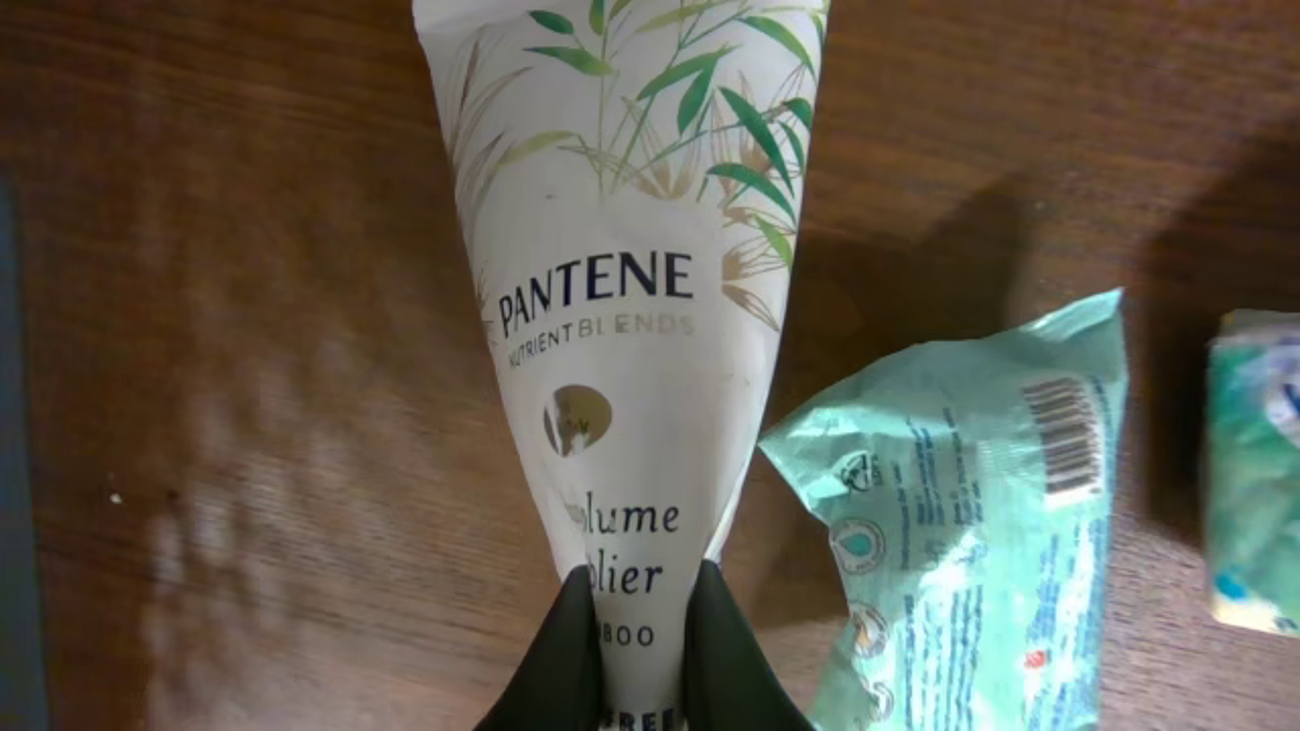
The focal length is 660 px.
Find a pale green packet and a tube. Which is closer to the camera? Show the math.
Pale green packet: pixel (945, 455), depth ~ 13.7 cm
Tube: pixel (624, 104), depth ~ 11.2 cm
Compare the depths: 11.2 < 13.7
Closer to the camera: tube
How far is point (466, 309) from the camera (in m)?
0.186
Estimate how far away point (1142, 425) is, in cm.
16.8
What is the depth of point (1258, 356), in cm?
13.5
